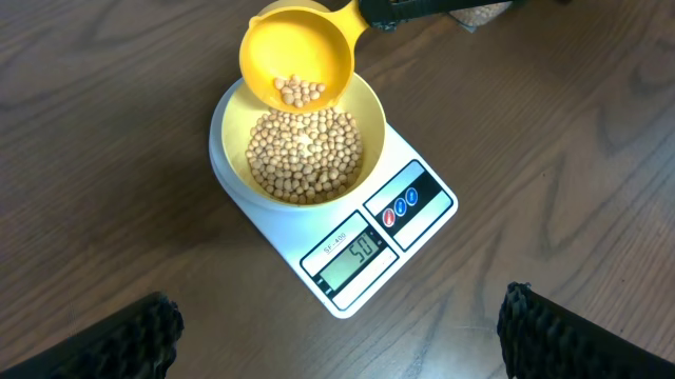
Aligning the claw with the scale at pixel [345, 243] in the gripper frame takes 5 mm to the right and 96 mm down.
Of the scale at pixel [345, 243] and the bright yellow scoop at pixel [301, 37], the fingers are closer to the bright yellow scoop.
